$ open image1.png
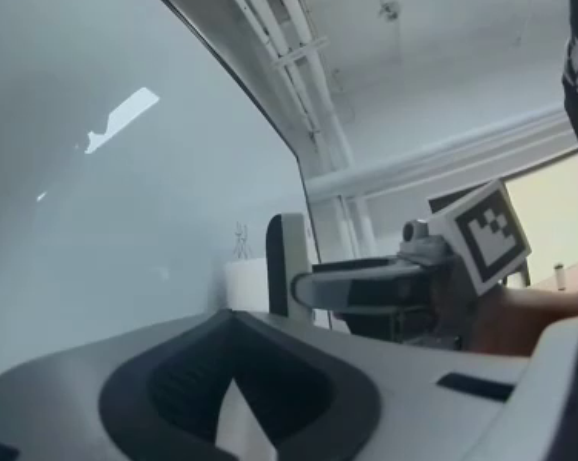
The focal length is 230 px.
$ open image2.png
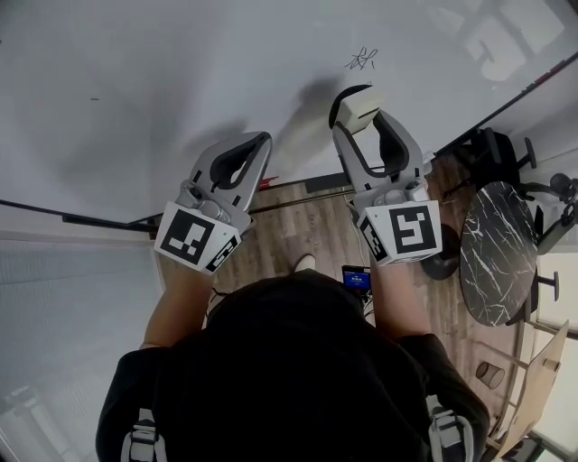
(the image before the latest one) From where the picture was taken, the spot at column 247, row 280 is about 10.8 inches away.
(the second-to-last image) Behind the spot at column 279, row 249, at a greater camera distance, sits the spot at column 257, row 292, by 3.5 inches.
